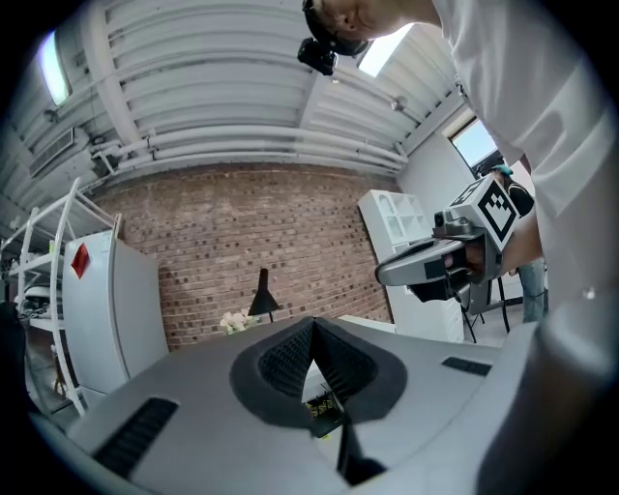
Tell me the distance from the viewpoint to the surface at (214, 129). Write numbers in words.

four feet

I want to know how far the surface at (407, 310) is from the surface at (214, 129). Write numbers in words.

nine feet

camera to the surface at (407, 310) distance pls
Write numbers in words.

five feet

